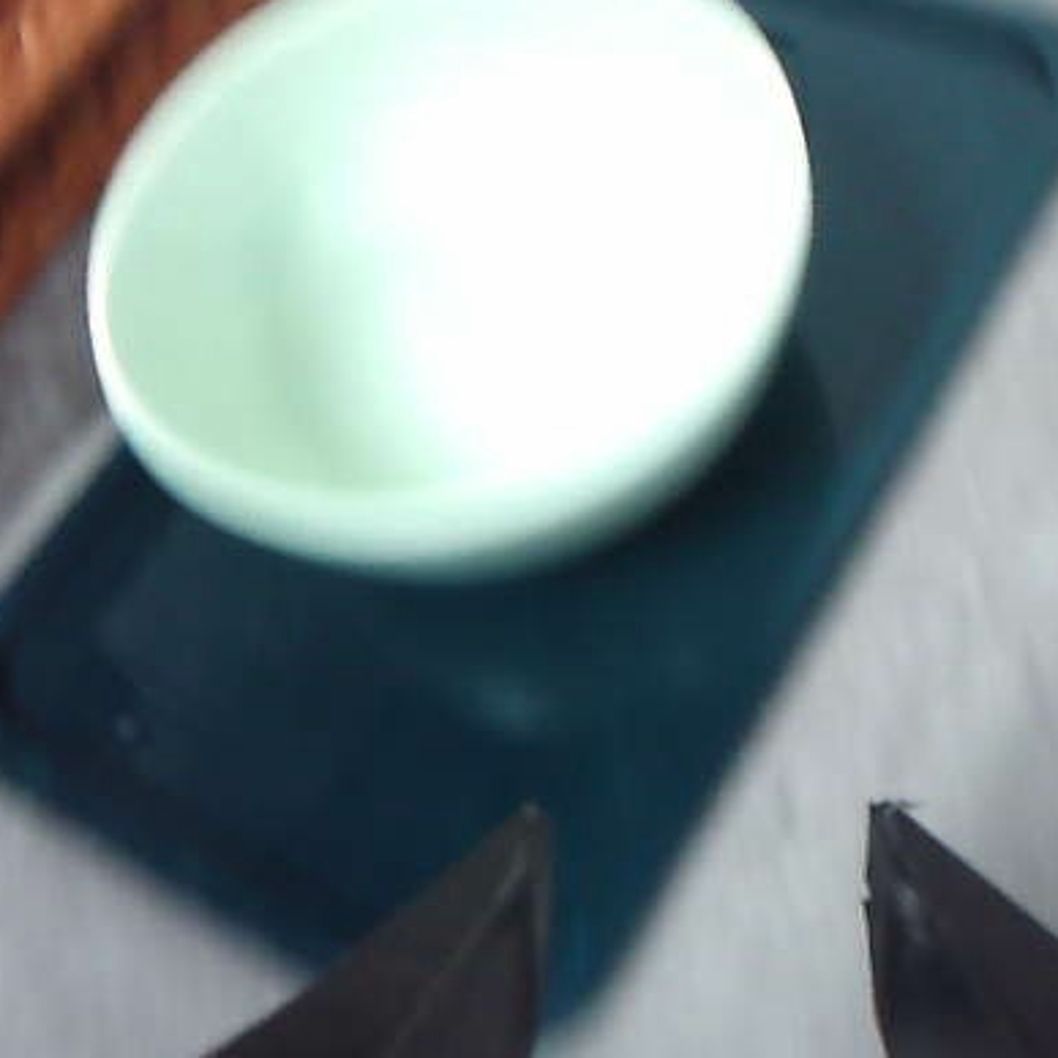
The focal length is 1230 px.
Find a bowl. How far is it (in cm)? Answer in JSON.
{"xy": [451, 244], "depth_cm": 27.5}
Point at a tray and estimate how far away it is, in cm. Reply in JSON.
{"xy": [293, 734], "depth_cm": 25.1}
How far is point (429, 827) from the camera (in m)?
0.238
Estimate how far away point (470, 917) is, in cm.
9.9
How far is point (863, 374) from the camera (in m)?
0.263
